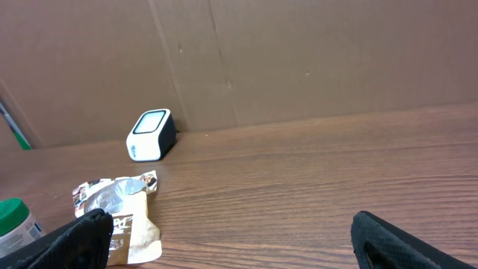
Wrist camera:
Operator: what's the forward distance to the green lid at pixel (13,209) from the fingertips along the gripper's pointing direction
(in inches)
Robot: about 7.7 in
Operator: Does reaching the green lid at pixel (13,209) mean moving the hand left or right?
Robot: left
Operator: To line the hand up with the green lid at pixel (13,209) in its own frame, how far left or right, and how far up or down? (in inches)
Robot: 12.7 in to the left, 6.8 in down
